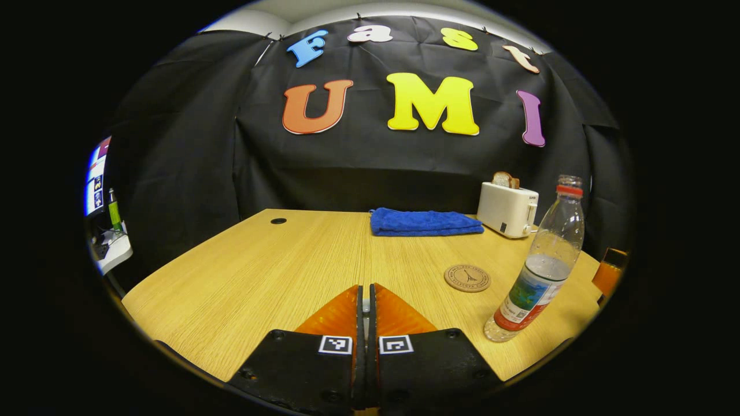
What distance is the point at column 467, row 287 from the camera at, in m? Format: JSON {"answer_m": 0.231}
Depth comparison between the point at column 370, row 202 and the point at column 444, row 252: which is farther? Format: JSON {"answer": "point at column 370, row 202"}
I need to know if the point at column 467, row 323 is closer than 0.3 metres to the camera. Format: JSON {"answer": true}
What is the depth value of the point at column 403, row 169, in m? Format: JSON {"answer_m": 0.609}
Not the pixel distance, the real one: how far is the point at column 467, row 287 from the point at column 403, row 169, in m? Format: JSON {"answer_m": 0.480}
